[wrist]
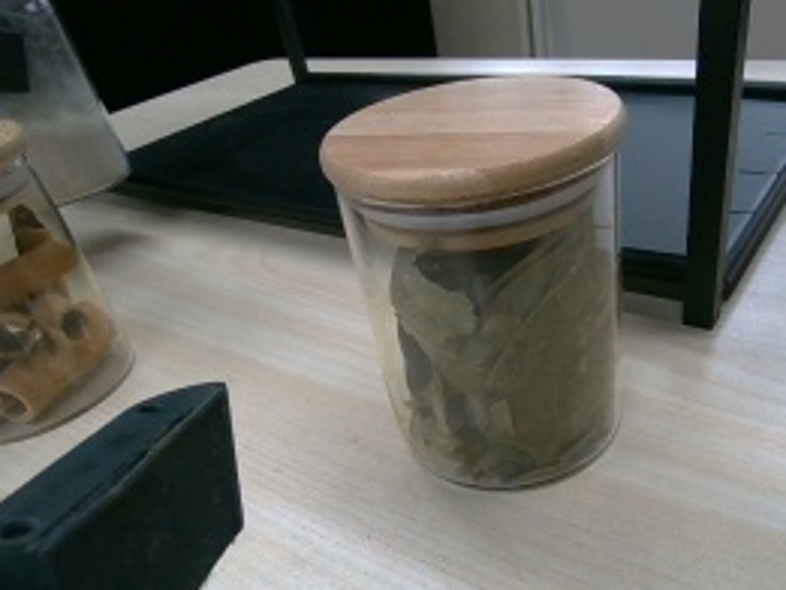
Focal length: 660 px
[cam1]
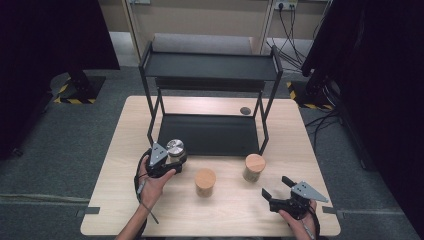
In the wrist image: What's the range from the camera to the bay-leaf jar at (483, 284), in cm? Roughly 14cm from the viewpoint.
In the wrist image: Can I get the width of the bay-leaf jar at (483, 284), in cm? Something like 6cm.
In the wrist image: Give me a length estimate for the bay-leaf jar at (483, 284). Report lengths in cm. I'd put the bay-leaf jar at (483, 284) at 10cm.
